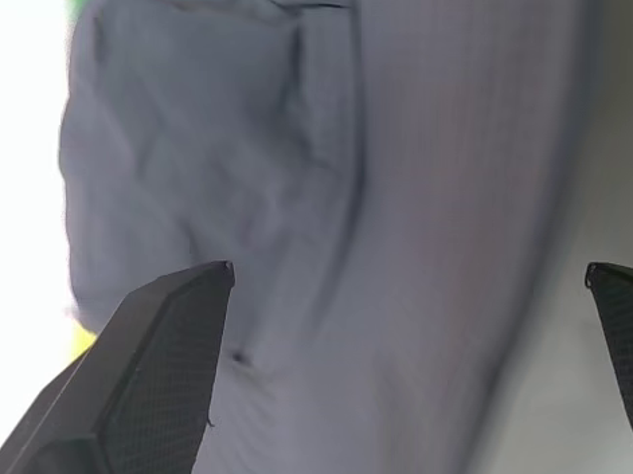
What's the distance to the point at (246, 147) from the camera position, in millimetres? 156 millimetres.
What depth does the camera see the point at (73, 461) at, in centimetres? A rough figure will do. 6 centimetres.
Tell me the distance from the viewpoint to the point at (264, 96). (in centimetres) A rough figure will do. 16 centimetres.
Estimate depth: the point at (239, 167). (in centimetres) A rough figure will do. 16 centimetres.
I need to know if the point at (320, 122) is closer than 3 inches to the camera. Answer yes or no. No.
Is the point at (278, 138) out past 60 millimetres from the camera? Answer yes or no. Yes.
